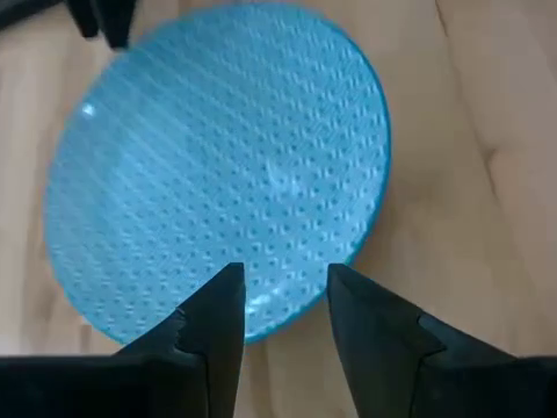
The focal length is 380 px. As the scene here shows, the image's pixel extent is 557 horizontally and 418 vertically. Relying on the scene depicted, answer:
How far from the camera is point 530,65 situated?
21.4cm

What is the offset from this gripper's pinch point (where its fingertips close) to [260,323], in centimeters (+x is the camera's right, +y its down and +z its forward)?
(-1.1, 3.3, 6.5)

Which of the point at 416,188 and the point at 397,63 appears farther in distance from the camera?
the point at 397,63

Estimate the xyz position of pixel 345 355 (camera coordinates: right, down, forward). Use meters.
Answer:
(0.016, 0.035, 0.091)

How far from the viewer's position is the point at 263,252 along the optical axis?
20.2 centimetres

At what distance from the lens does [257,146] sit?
0.222 meters

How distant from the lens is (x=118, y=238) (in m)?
0.224

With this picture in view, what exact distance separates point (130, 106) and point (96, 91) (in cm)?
2.5

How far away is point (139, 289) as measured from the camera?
0.674ft

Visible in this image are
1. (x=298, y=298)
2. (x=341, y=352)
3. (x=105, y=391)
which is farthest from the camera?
(x=298, y=298)

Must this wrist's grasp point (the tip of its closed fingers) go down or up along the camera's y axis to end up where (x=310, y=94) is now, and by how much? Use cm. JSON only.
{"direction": "up", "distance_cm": 8.3}

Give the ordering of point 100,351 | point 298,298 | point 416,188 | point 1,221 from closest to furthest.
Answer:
point 298,298 → point 416,188 → point 100,351 → point 1,221

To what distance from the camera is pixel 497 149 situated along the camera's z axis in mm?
205

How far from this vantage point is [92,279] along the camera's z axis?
0.209 m

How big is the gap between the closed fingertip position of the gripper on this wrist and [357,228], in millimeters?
78

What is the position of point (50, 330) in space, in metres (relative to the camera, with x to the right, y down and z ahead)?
(-0.160, 0.085, 0.250)

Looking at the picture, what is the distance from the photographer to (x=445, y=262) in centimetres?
19.4

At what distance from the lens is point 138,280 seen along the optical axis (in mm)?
209

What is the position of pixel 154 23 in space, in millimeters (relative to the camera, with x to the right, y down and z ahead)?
(-104, -155, 308)

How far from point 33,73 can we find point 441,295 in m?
0.391

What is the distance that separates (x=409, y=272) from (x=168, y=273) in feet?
0.427

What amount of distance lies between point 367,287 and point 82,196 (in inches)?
8.04

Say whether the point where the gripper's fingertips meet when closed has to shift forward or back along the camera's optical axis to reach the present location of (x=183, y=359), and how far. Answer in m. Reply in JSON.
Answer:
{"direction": "back", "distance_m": 0.057}

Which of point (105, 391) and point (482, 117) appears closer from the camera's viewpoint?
point (105, 391)

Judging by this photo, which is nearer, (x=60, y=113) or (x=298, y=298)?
(x=298, y=298)

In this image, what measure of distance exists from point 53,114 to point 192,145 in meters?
0.171
